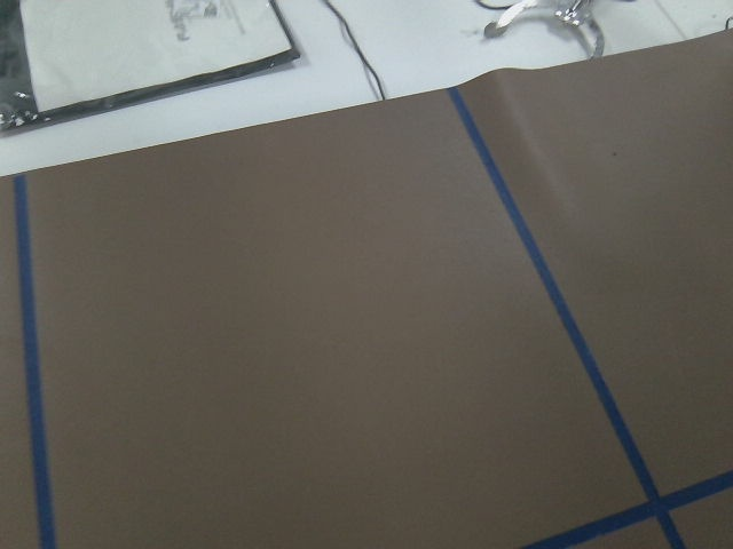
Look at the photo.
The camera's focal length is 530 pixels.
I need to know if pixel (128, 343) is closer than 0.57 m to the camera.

Yes.

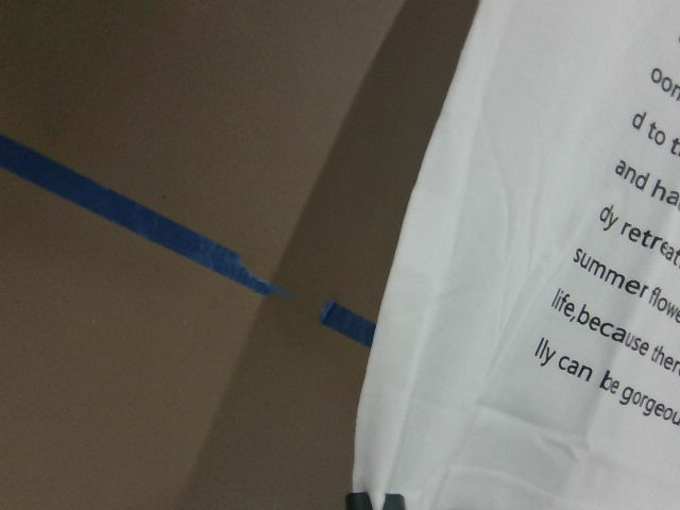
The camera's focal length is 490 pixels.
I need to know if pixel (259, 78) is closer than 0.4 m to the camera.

Yes.

